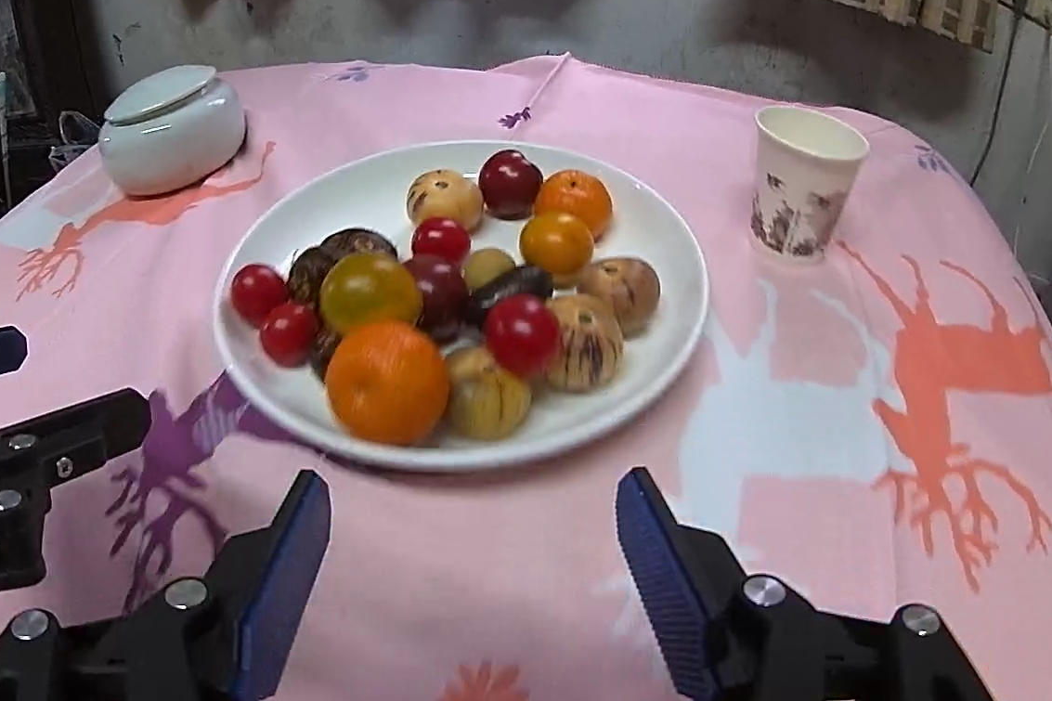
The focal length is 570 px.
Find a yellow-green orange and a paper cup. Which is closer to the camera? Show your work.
Yellow-green orange: at (372, 292), depth ≈ 22.9 cm
Paper cup: at (806, 185), depth ≈ 27.1 cm
Comparison: 22.9 < 27.1
Closer to the camera: yellow-green orange
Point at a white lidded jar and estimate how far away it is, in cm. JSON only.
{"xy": [173, 126], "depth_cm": 39.7}
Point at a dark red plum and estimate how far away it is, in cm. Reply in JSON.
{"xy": [437, 292], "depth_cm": 24.9}
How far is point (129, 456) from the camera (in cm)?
24.2
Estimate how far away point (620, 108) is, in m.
0.47
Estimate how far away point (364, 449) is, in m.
0.20
